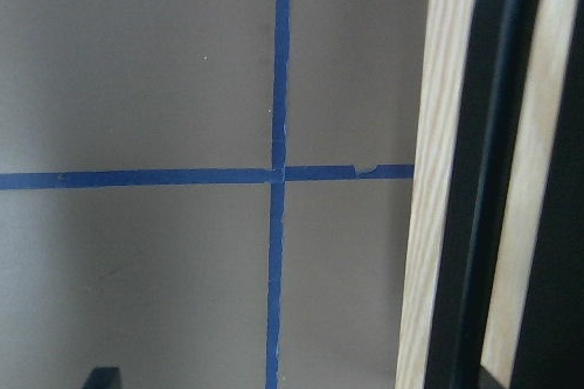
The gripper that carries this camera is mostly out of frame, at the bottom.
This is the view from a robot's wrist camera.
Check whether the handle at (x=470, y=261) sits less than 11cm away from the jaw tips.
Yep.
